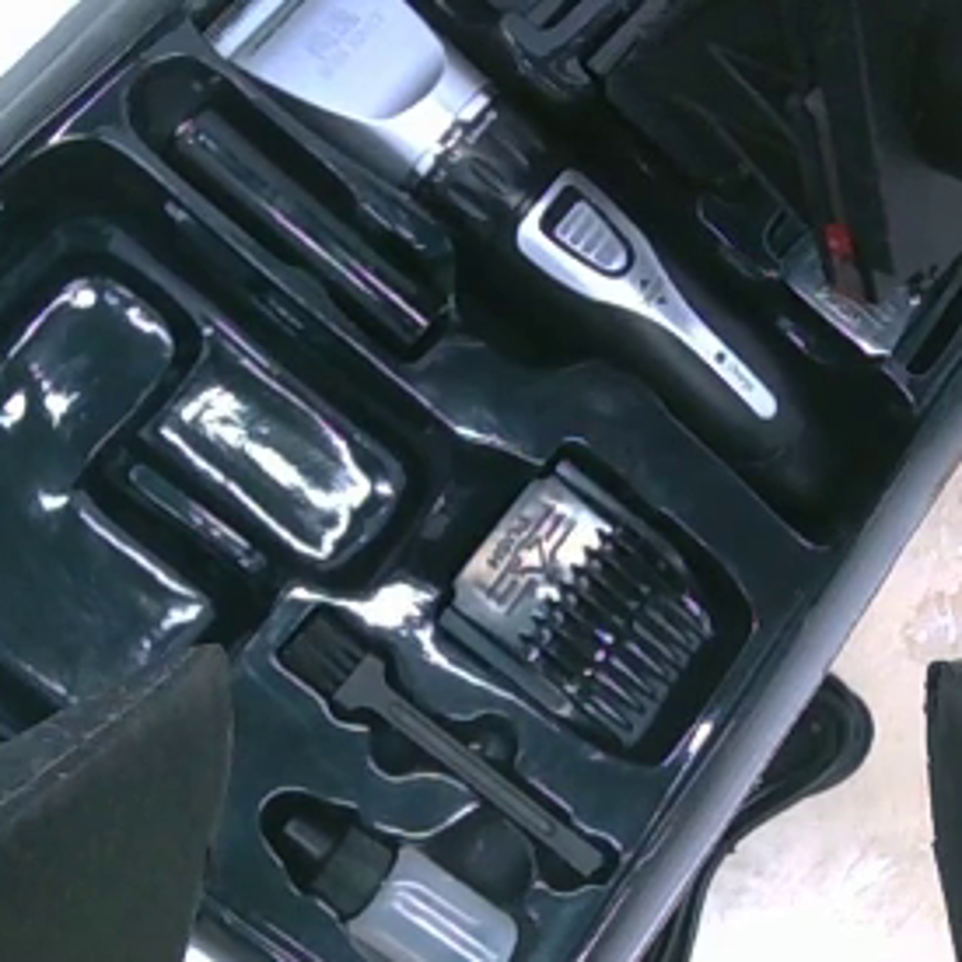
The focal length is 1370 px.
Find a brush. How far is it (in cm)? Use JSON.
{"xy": [435, 743], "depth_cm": 28.2}
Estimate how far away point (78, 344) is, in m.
0.302
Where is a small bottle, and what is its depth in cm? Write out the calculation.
Location: (411, 921)
Endpoints: (362, 946), (424, 853)
Size in the image = sqrt((424 - 362)**2 + (946 - 853)**2) = 112 px
Actual size ~ 2.2 cm
Depth = focal length * actual size / size in the image = 1370 * 2.2 / 112 = 26.9 cm
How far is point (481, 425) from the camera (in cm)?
29.7
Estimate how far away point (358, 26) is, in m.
0.305
